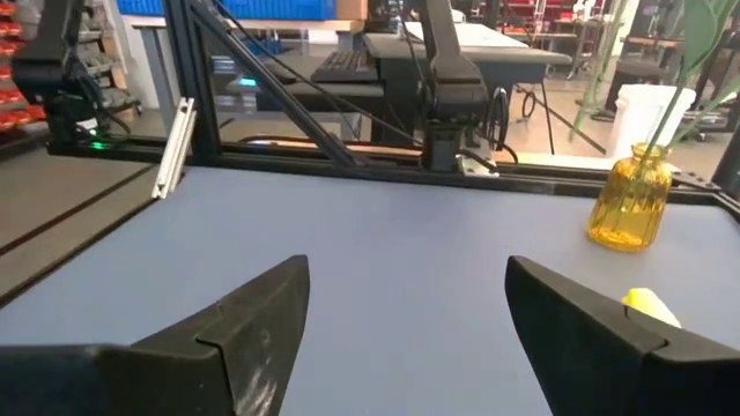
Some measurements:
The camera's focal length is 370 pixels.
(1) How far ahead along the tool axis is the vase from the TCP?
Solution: Roughly 27.0 cm
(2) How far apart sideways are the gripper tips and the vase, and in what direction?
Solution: Right by 25.8 cm
